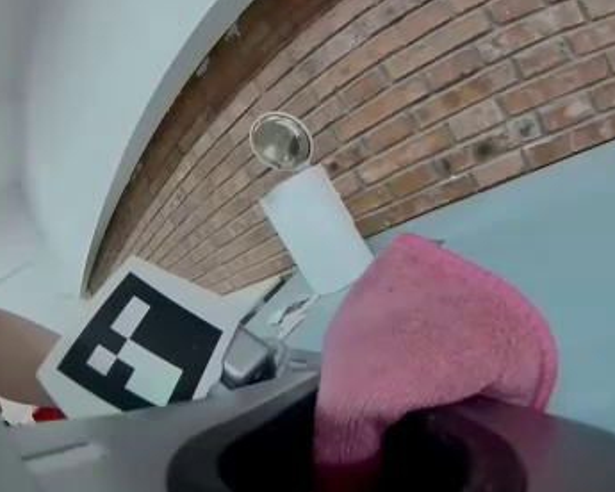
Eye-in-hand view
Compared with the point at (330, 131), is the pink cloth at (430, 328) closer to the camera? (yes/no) Yes
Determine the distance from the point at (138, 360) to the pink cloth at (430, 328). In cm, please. 11.1
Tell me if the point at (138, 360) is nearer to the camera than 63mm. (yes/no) No
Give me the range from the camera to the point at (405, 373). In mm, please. 71
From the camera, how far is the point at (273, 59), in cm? 61.1
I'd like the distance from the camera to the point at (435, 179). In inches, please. 21.3
